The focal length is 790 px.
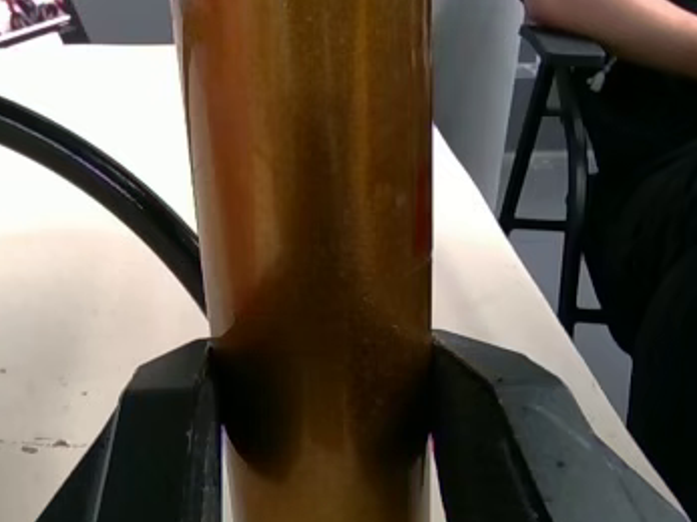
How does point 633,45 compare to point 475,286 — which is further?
point 633,45

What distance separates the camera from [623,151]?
0.93 metres

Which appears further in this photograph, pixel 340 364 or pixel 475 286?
pixel 475 286

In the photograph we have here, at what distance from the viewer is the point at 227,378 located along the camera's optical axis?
8.9 centimetres

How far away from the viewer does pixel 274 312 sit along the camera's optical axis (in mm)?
82

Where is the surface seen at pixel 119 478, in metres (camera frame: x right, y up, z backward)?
(-0.020, -0.019, -0.066)

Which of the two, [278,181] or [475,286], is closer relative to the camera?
[278,181]

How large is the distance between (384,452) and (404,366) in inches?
0.40

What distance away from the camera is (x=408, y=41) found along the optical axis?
0.08m

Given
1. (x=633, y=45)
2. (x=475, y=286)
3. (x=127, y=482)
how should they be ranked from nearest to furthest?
(x=127, y=482)
(x=475, y=286)
(x=633, y=45)

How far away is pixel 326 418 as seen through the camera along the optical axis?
8.5 cm

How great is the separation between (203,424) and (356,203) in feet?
0.09

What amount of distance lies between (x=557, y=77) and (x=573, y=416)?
0.90 metres

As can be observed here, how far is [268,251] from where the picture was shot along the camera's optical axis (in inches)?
3.17

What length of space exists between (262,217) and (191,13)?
0.071ft

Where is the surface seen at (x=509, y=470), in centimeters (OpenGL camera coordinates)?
(1.4, -1.8, -7.0)

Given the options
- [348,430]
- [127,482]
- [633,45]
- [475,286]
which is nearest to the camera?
[127,482]

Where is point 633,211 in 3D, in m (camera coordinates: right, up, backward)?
(0.276, 0.048, -0.810)

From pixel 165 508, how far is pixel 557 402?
0.04 m

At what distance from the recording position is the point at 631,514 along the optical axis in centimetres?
6.5

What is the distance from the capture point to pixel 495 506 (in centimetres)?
7.3

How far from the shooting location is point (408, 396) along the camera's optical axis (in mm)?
89
